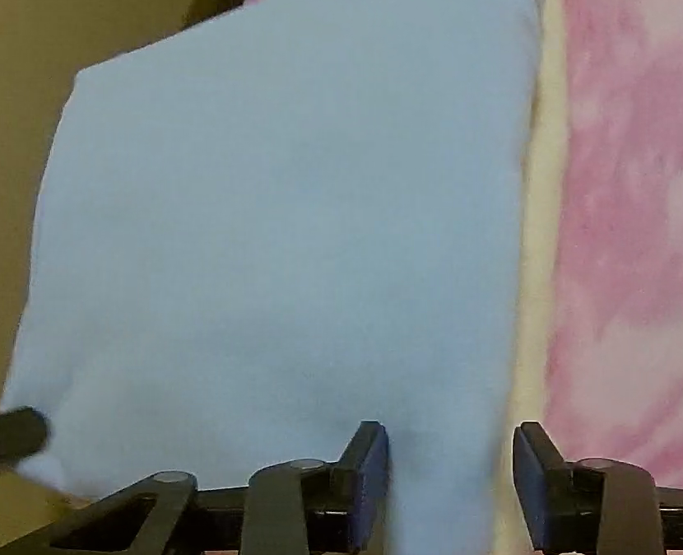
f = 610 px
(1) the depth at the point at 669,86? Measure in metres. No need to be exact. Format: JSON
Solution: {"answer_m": 0.26}
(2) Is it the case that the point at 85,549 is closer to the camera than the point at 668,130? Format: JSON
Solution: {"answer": true}
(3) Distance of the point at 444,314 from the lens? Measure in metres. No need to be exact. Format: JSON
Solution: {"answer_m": 0.18}
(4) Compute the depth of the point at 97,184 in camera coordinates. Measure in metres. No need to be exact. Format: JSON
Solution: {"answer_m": 0.27}
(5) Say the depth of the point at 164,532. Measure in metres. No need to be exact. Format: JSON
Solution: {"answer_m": 0.08}
